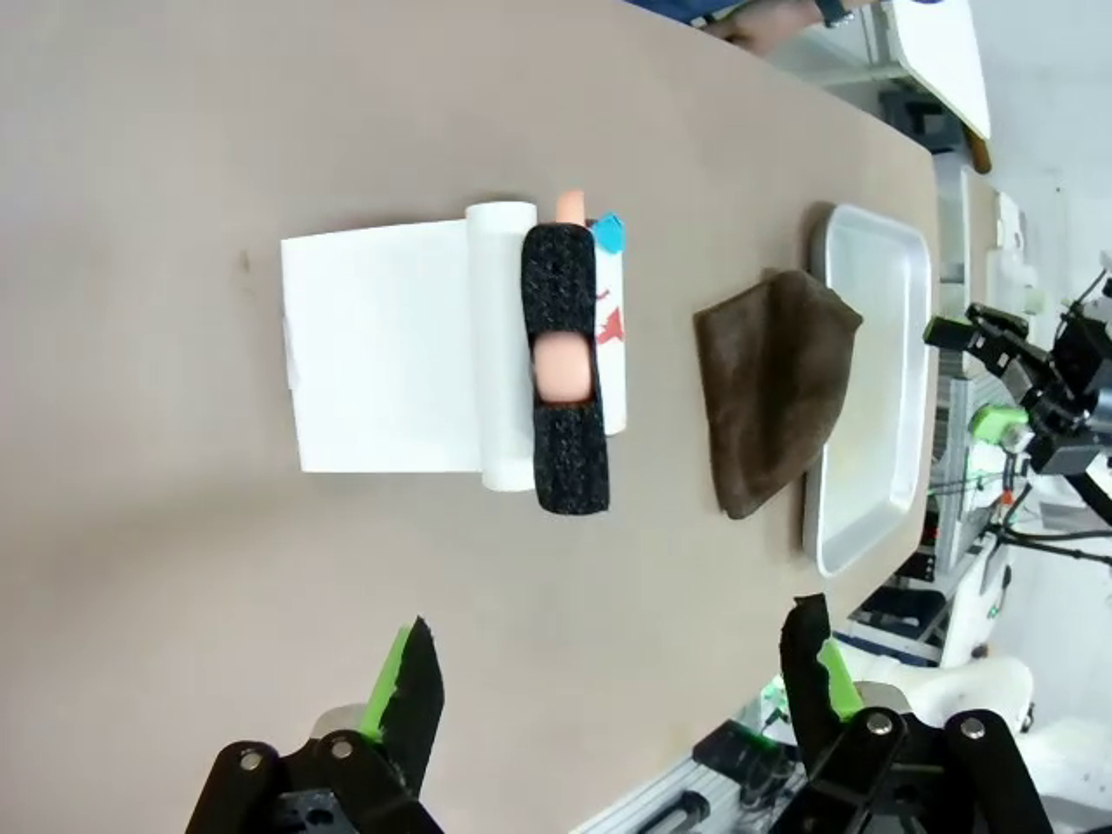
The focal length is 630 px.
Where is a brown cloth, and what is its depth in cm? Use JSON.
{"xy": [774, 343], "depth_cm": 46.3}
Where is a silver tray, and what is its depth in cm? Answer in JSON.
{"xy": [871, 259], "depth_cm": 60.8}
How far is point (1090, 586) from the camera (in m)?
2.344
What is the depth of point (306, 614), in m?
0.277
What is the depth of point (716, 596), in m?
0.495
